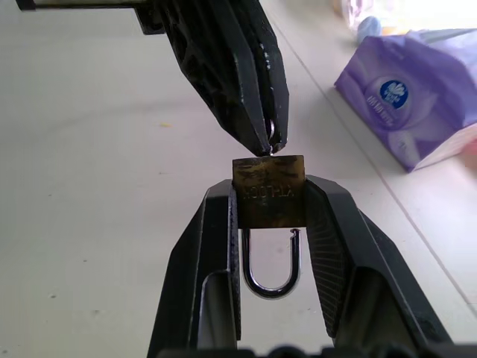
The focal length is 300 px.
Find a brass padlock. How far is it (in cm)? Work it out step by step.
Position in the image: (269, 183)
Opposite edges: (268, 157), (270, 228)
Size in pixels = √((270 - 268)² + (228 - 157)²) = 71 px
Real size ≈ 2.3 cm
Distance from the camera = focal length × real size / size in pixels = 300 × 2.3 / 71 = 9.7 cm
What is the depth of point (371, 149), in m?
0.290
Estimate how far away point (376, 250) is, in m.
0.062
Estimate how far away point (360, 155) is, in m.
0.282
